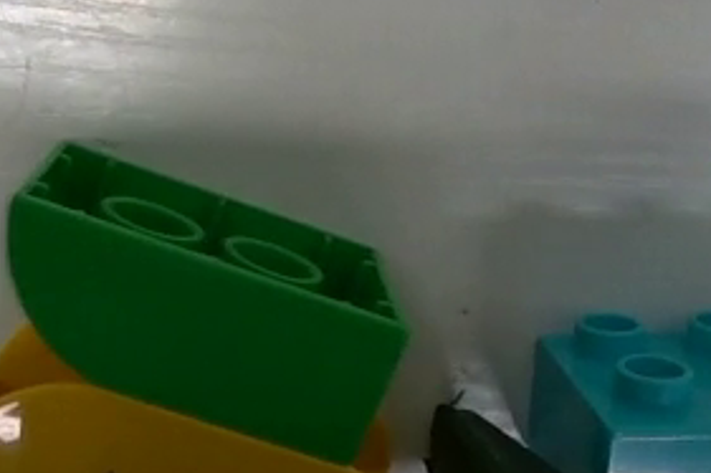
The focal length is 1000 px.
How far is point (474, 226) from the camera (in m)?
0.143
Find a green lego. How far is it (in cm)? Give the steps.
Pixel: (201, 304)
Opposite edges: (7, 236), (394, 373)
Apparent size = sqrt((394 - 7)^2 + (373 - 236)^2) = 411 px
Actual size ≈ 4.8 cm
Depth = focal length * actual size / apparent size = 1000 * 4.8 / 411 = 11.7 cm
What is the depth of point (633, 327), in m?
0.140
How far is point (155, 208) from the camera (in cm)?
12.5
